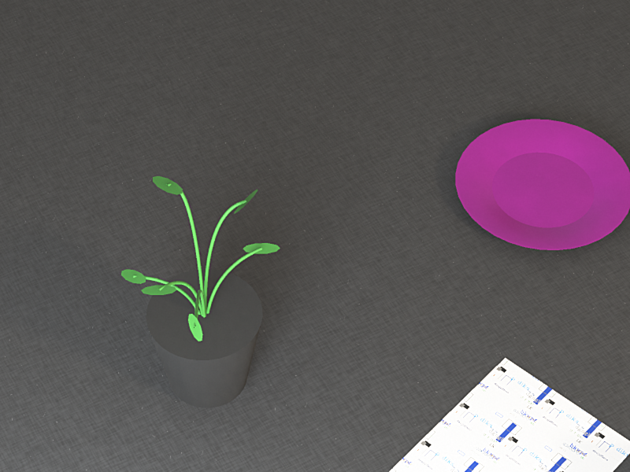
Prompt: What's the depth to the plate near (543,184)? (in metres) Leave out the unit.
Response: 2.61

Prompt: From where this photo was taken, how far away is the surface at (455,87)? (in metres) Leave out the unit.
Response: 2.74

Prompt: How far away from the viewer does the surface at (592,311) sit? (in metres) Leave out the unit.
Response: 2.47

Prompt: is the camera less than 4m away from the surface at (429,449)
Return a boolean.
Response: true

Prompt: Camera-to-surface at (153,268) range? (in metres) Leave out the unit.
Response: 2.51

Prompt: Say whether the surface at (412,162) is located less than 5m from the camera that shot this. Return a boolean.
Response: true

